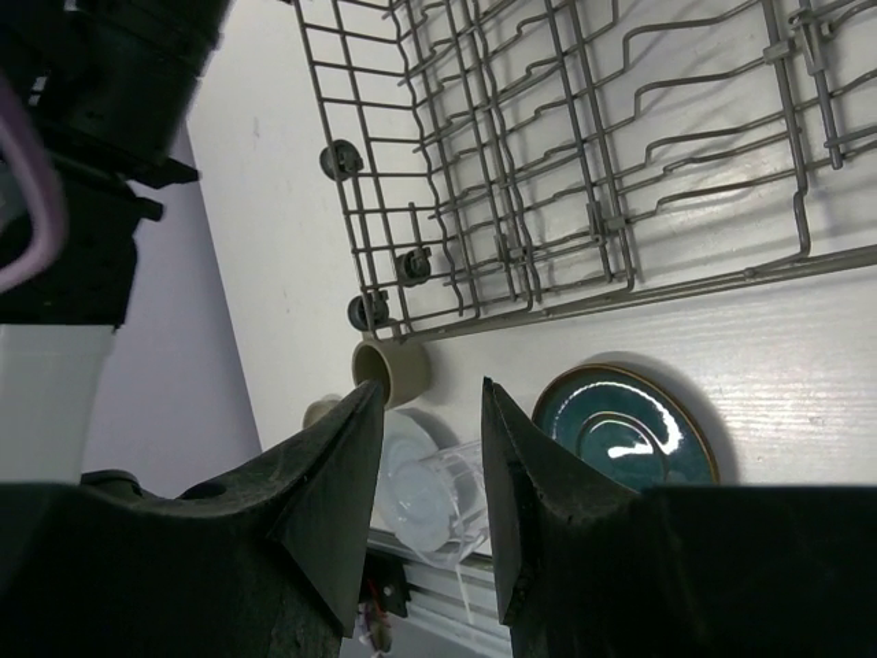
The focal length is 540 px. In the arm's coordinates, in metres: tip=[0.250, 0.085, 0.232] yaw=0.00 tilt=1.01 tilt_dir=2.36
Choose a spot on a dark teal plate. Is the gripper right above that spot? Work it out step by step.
Dark teal plate: at (610, 417)
Where the gripper would land: (751, 298)
Error right in the picture ≈ -0.078 m
Error up in the picture ≈ -0.092 m
Picture right, in the arm's axes = (cos(yaw), sin(yaw)) = (cos(0.00), sin(0.00)) = (1.000, 0.000)
Picture up, in the arm's axes = (-sin(yaw), cos(yaw)) = (0.000, 1.000)
Move = error right × picture right + error up × picture up = -0.078 × (1.000, 0.000) + (-0.092) × (0.000, 1.000) = (-0.078, -0.092) m
New position = tip + move = (0.250, 0.085) + (-0.078, -0.092) = (0.172, -0.007) m
Distance to move = √((-0.078)² + (-0.092)²) = 0.121 m
Lined up (within 0.02 m)? 0.121 ≥ 0.02, so no
